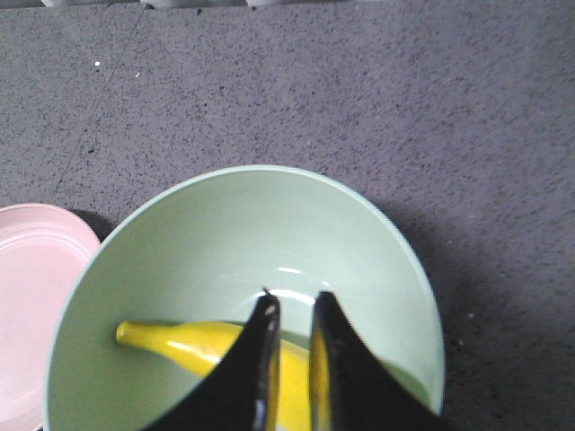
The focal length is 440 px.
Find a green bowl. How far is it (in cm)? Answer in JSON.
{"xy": [236, 231], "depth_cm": 29.0}
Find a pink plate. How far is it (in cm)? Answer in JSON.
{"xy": [48, 244], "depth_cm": 37.2}
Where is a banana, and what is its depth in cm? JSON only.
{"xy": [196, 345], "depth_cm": 25.6}
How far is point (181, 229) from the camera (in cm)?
27.7
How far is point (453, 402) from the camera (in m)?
0.260
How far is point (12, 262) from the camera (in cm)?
37.3
